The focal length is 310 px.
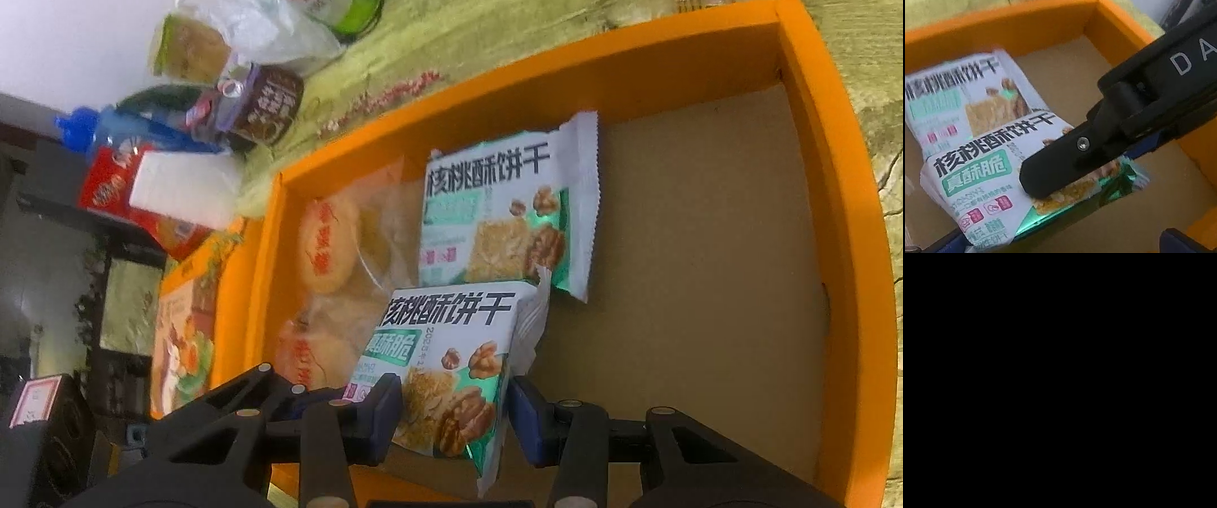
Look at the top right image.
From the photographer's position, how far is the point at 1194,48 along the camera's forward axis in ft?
0.262

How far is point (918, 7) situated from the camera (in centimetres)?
32.5

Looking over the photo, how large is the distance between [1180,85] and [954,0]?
1.107ft

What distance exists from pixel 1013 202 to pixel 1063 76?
0.176 metres

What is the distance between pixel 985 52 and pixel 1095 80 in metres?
0.107

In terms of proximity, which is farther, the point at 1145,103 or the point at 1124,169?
the point at 1124,169

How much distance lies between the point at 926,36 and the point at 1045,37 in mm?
116

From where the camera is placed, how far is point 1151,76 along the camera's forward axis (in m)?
0.087

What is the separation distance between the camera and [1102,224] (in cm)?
21.9

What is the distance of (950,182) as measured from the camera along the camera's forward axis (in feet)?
0.481

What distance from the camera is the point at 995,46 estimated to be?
0.269 meters

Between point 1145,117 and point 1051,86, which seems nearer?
point 1145,117

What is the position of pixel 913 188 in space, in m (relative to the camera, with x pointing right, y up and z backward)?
(-0.105, -0.042, -0.203)

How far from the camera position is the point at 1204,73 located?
7.7cm

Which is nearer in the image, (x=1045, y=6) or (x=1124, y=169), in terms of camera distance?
(x=1124, y=169)

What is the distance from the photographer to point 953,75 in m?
0.230

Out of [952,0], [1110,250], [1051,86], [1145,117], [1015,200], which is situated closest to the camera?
[1145,117]

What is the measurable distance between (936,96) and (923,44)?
45mm

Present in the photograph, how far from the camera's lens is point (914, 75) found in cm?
22.9

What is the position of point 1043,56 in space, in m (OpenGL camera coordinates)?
(-0.017, 0.069, -0.306)

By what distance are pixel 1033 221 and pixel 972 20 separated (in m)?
0.177

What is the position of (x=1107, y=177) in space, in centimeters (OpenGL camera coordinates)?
(2.4, -2.6, -15.8)

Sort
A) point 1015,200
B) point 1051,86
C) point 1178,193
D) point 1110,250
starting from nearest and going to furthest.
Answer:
1. point 1015,200
2. point 1110,250
3. point 1178,193
4. point 1051,86
